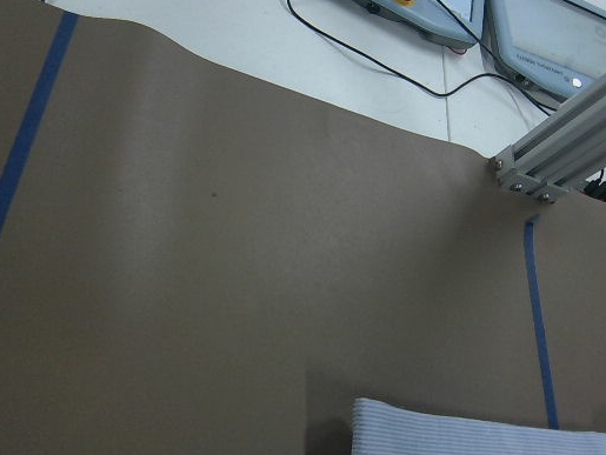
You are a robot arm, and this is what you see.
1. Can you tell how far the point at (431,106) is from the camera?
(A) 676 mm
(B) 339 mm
A
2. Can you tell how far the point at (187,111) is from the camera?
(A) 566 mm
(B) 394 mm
B
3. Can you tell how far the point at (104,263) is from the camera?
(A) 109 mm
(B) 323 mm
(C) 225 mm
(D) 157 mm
B
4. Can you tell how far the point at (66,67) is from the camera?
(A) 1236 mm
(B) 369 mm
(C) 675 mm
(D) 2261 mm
B
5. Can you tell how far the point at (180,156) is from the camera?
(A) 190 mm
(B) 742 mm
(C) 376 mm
C
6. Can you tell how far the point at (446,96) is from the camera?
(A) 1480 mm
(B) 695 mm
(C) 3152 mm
B
